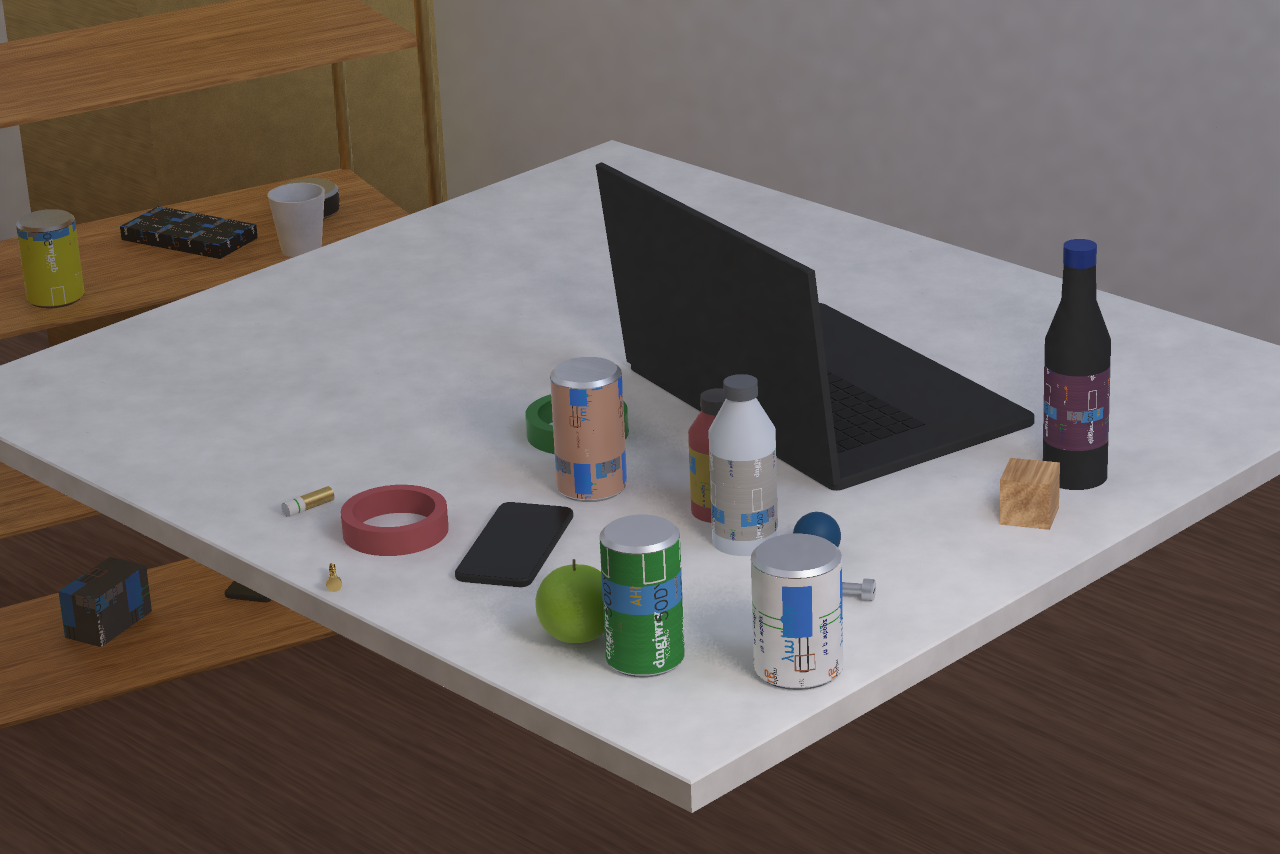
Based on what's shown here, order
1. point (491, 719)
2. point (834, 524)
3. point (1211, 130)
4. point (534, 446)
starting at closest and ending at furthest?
1. point (834, 524)
2. point (534, 446)
3. point (491, 719)
4. point (1211, 130)

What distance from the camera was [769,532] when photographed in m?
2.675

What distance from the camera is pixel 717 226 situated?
278.3 centimetres

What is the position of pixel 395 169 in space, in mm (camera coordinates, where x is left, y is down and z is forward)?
(399, -421, 4901)

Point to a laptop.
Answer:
[770, 331]

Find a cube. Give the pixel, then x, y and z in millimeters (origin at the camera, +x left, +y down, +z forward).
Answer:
[1029, 493], at (-349, 60, 2687)

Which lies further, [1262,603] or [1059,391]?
[1262,603]

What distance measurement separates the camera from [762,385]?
9.260 feet

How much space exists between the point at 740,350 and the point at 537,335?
1.218 feet

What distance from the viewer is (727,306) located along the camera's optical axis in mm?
2823

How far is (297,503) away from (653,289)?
0.421m

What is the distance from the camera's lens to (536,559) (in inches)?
105.03

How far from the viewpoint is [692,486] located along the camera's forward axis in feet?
8.981

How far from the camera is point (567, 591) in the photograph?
2.509 metres

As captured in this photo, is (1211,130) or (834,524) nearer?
(834,524)

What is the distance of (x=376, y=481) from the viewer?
2843mm

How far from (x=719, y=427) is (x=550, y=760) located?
50.67 inches

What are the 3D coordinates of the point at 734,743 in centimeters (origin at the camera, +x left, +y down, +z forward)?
(-7.5, 25.2, 238.6)

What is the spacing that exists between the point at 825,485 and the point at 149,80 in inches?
53.94
